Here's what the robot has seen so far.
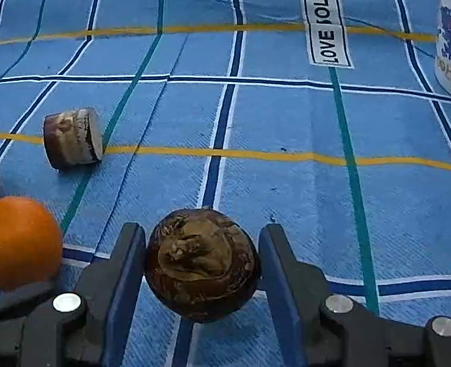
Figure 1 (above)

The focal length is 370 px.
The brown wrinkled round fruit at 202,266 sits 112 millimeters from the camera.
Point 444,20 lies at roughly 214 millimeters from the camera.
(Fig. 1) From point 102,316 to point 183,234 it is 46 millimeters.
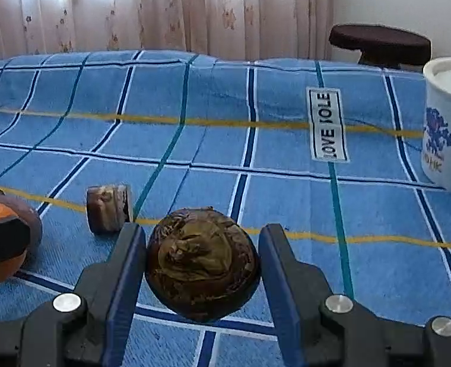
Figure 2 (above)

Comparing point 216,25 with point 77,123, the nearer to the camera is point 77,123.
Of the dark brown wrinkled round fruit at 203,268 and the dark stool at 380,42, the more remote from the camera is the dark stool.
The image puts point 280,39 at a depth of 2026 millimeters.
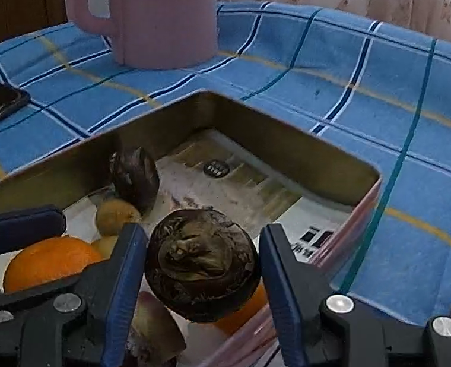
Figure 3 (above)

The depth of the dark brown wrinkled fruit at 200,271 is 112 millimeters.
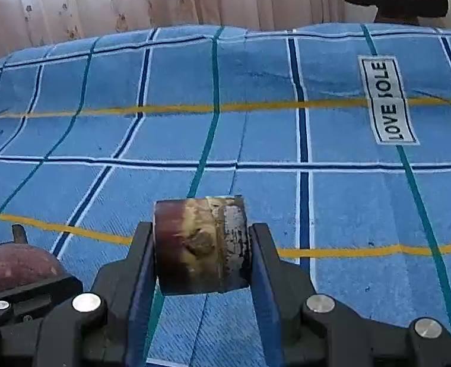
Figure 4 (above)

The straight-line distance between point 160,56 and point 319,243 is 259 millimeters.
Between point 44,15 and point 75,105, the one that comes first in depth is point 75,105.
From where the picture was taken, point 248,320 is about 170 millimeters away.
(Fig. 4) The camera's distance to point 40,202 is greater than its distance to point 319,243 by 61 millimeters.
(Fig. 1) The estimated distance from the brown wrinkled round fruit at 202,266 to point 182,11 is 282 millimeters.
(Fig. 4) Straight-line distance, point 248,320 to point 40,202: 188 millimeters.
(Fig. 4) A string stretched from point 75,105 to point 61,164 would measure 105 millimeters.
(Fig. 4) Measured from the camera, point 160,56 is 359 millimeters away.
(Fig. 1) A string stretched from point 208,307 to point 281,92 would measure 176 millimeters.
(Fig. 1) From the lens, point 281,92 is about 248 millimeters away.
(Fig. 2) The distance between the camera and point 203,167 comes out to 324 millimeters.
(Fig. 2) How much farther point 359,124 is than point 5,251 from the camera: 226 millimeters.
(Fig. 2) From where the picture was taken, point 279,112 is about 375 millimeters away.
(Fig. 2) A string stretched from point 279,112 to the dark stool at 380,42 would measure 1691 millimeters.
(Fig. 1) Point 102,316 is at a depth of 77 millimeters.
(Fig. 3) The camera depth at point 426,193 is 247 millimeters.
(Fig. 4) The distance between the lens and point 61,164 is 301 millimeters.
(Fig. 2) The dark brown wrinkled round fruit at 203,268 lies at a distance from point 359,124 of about 297 millimeters.
